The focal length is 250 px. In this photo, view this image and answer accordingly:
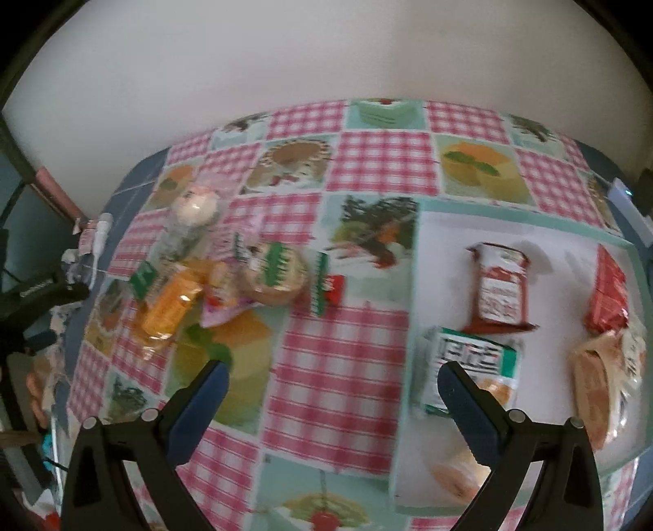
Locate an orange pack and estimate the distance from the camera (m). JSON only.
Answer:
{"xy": [169, 304], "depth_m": 0.185}

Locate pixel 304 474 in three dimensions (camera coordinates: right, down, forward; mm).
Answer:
(-19, 134, 144)

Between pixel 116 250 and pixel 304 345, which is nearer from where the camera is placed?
pixel 304 345

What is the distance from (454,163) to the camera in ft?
0.80

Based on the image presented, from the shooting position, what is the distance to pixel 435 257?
195 mm

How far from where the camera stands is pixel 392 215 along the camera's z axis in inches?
8.95

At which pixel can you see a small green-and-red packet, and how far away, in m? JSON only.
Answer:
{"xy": [326, 286], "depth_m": 0.192}

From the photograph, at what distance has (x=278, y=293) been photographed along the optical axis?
0.17m

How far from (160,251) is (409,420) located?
345 mm

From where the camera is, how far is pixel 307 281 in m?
0.20

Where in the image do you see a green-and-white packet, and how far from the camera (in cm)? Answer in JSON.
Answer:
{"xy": [473, 361], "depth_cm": 13.0}

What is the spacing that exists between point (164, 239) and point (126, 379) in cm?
19.7

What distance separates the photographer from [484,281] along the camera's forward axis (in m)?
0.15

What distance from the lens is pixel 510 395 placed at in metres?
0.11

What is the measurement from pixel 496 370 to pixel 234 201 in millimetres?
318

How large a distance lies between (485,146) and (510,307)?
0.24m

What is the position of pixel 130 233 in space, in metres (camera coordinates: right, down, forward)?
(-0.356, -0.096, 0.334)

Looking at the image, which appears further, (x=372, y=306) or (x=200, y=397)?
(x=372, y=306)

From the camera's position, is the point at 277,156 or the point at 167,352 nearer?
the point at 167,352

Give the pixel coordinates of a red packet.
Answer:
(608, 297)

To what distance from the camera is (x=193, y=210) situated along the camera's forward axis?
250 millimetres

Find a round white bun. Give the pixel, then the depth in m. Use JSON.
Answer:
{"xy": [194, 204], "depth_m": 0.249}

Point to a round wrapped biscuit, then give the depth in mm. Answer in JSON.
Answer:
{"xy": [275, 271], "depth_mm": 179}
